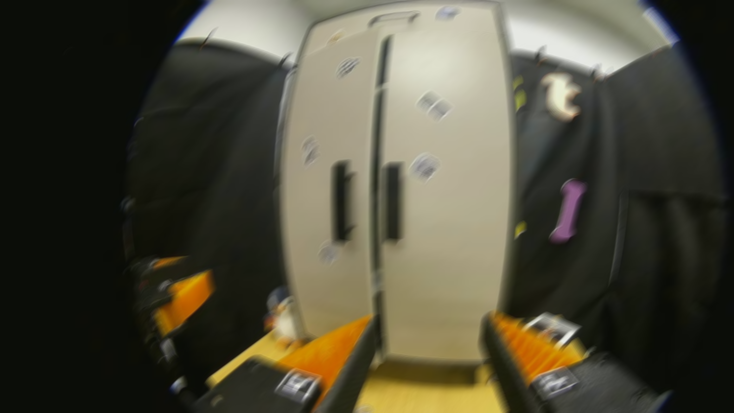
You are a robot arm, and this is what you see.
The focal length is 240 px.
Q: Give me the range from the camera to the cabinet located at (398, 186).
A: 40.4 cm
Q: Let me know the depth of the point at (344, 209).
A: 41.6 cm
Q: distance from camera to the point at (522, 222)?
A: 82.2 cm
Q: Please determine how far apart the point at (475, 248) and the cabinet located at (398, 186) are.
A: 18.0 cm
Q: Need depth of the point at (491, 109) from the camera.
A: 35.8 cm
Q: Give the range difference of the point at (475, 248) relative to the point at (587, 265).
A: -32.3 cm
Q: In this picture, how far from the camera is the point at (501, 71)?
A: 34.3 cm
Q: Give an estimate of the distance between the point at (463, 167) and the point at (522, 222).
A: 64.8 cm
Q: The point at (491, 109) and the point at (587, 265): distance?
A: 97.2 cm
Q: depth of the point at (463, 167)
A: 38.0 cm
